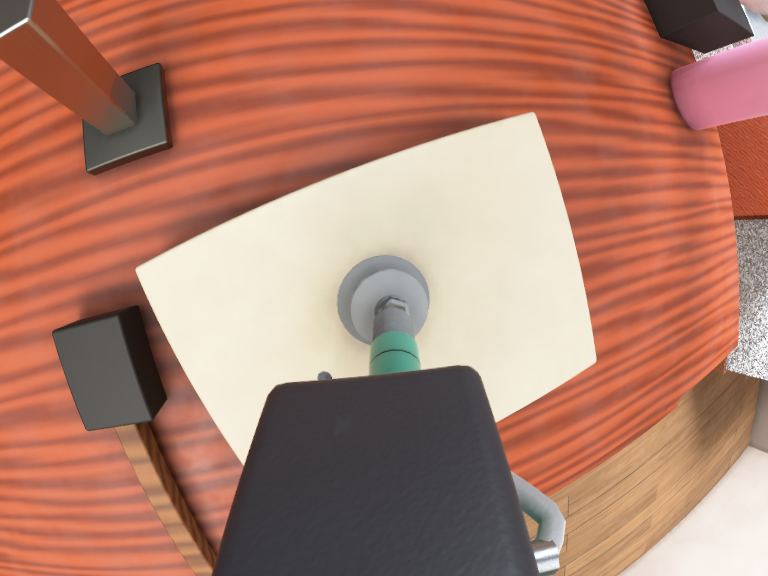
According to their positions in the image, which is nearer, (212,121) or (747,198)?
(212,121)

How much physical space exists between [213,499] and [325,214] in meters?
0.199

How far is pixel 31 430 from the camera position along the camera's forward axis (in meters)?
0.169

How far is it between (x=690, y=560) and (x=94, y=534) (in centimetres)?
287.4

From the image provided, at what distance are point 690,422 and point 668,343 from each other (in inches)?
79.29

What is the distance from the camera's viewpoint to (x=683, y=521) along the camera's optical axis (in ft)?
5.513

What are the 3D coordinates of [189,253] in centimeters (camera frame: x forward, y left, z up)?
(15.7, 8.9, 1.6)

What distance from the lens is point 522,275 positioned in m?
0.192

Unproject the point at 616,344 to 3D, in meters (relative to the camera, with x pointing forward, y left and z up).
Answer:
(0.281, -0.200, -0.049)

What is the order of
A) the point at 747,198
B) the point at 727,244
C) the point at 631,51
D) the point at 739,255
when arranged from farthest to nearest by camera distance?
the point at 739,255 > the point at 747,198 > the point at 727,244 > the point at 631,51

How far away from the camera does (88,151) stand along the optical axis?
0.162 m

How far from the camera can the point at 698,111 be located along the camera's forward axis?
0.874 ft

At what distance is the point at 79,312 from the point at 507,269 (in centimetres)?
25.2

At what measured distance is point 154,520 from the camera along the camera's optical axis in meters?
0.196

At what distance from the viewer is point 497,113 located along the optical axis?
0.236 metres

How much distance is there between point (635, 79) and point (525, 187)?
0.244 meters

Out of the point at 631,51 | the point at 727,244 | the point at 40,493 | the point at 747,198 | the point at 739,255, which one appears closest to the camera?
the point at 40,493

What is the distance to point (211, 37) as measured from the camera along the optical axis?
0.606ft

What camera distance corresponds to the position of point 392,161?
0.168 m

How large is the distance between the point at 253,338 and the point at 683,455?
8.088 ft

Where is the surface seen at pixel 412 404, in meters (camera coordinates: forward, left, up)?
(0.046, -0.004, -0.015)

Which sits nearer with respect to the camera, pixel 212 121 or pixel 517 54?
pixel 212 121

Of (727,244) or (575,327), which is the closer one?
(575,327)
